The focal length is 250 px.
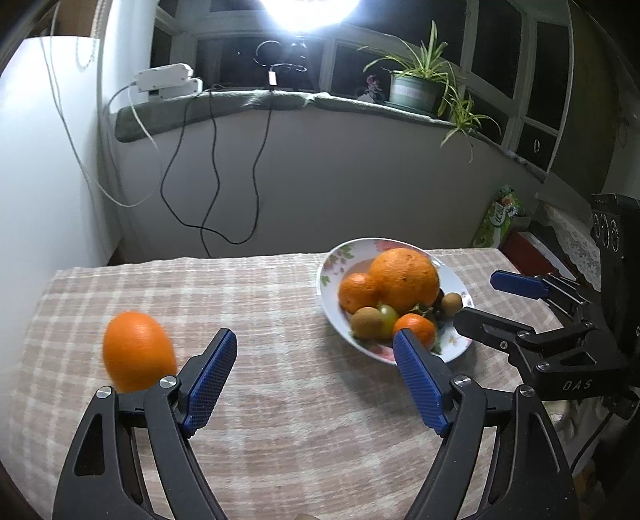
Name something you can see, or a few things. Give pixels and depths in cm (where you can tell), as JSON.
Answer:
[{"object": "floral white plate", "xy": [352, 245], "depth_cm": 29.0}, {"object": "white panel", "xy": [39, 180]}, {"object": "checked tablecloth", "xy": [280, 288], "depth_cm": 26.9}, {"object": "loose orange", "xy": [138, 352], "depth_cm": 13.1}, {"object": "potted plant", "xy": [416, 88], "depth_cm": 47.8}]

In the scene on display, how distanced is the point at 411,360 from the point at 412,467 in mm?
126

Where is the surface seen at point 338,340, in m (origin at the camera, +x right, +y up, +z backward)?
(0.022, -0.071, -0.226)

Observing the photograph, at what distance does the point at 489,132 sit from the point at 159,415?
7.163 ft

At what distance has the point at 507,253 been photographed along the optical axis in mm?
714

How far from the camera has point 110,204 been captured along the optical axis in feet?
1.378

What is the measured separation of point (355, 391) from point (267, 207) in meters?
0.474

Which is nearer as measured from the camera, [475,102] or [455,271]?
[455,271]

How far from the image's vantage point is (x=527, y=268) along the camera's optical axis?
63.5 cm

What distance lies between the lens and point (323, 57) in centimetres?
89.4

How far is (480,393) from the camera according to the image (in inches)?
2.45

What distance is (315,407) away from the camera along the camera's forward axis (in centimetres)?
17.3

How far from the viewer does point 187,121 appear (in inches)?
14.80

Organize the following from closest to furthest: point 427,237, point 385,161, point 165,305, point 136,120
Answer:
1. point 165,305
2. point 136,120
3. point 385,161
4. point 427,237

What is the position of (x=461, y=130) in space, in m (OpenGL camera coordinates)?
(0.324, 0.299, -0.413)

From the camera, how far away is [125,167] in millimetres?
395

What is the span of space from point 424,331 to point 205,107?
0.509 metres

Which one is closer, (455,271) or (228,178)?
(455,271)
